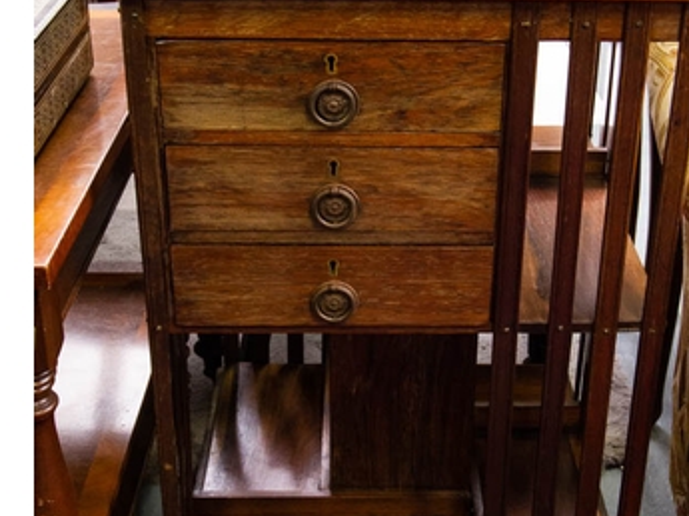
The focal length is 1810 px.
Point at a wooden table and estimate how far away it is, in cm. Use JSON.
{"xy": [404, 247], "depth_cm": 154.0}
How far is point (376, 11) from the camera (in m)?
1.449
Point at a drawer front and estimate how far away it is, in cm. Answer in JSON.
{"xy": [328, 85], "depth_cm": 146.6}
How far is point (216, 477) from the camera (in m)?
1.915
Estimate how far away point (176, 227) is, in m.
1.523
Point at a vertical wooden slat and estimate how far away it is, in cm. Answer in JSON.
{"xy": [158, 299], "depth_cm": 154.7}
